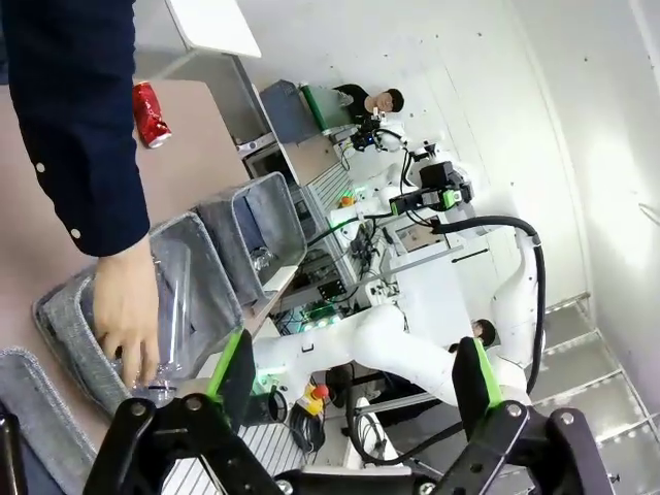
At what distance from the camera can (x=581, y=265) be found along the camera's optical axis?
317.8 centimetres

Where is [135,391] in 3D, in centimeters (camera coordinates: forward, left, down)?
(45.3, 27.3, 19.5)

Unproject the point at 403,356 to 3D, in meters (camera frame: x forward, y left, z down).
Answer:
(0.793, -0.162, 0.228)

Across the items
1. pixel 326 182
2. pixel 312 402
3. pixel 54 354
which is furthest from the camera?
pixel 326 182

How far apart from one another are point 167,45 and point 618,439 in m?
4.111

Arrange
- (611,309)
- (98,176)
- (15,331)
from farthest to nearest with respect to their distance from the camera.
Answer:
(611,309) → (15,331) → (98,176)

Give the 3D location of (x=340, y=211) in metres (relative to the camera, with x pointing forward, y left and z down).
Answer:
(2.022, -0.058, -0.222)

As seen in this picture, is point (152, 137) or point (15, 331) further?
point (152, 137)

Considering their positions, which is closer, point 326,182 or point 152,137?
point 152,137

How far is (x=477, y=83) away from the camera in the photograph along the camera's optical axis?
291.3 cm

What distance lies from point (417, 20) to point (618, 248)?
2552 millimetres

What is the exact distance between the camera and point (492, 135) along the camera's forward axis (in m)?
3.048

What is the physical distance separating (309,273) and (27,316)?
2049 mm

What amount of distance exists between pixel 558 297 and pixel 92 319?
13.231 ft

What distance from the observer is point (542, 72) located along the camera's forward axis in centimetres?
262.8

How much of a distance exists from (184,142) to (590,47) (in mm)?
2442

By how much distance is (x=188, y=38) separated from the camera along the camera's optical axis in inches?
37.01

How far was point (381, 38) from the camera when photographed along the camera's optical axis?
117.66 inches

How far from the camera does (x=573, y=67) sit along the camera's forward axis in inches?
80.65

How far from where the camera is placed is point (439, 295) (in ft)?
6.672

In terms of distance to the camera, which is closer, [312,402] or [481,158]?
[312,402]

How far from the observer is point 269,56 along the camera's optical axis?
10.800ft

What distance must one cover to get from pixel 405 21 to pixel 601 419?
360.9 centimetres
